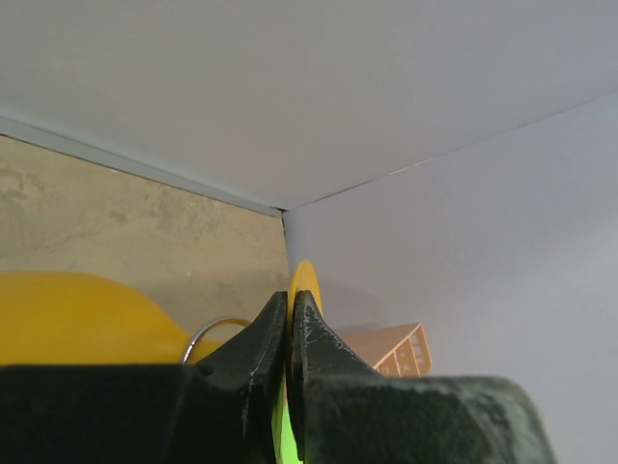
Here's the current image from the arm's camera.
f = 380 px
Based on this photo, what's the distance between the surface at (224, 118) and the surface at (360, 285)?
Around 45.7 centimeters, point to point.
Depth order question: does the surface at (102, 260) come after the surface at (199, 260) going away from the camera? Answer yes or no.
No.
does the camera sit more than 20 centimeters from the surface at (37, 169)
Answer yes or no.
Yes.
